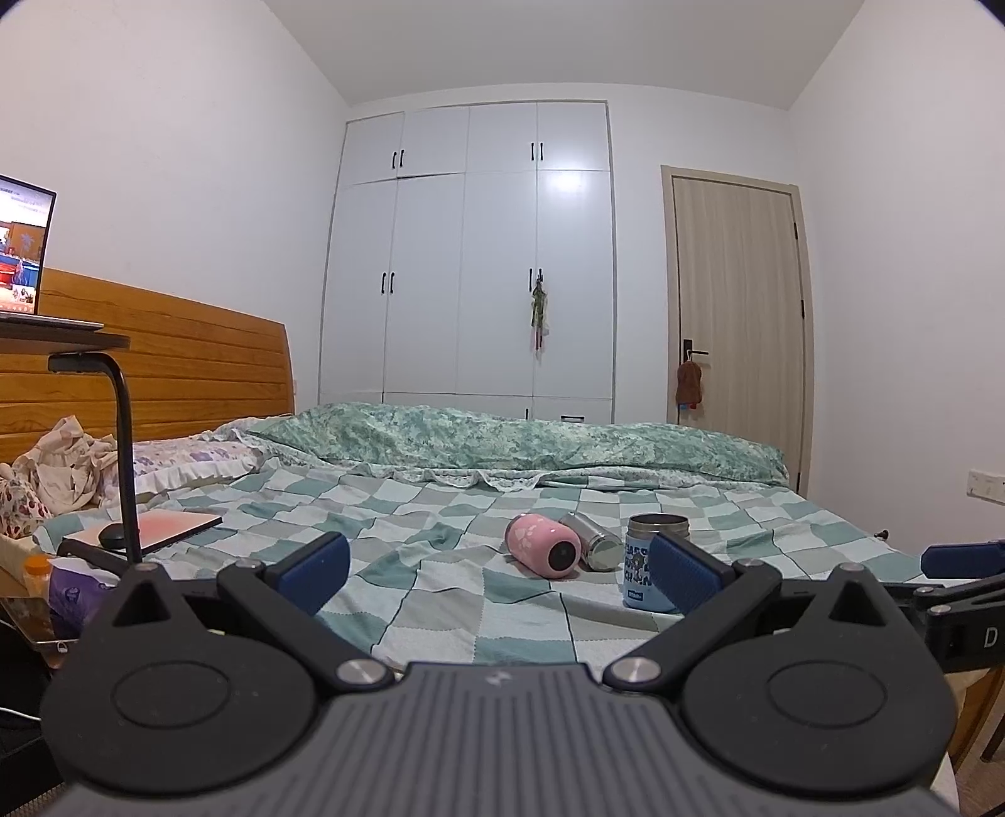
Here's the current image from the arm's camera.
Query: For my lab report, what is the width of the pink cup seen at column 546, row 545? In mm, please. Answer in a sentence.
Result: From the image, the width of the pink cup seen at column 546, row 545 is estimated at 77 mm.
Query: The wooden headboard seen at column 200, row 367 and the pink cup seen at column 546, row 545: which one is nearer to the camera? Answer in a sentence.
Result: Looking at the wooden headboard seen at column 200, row 367 and the pink cup seen at column 546, row 545, what sits nearer the lens is the pink cup.
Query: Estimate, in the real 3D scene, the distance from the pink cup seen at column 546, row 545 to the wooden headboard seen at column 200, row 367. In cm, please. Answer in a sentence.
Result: In the real scene, the pink cup seen at column 546, row 545 and the wooden headboard seen at column 200, row 367 are separated by 157.8 cm, point to point.
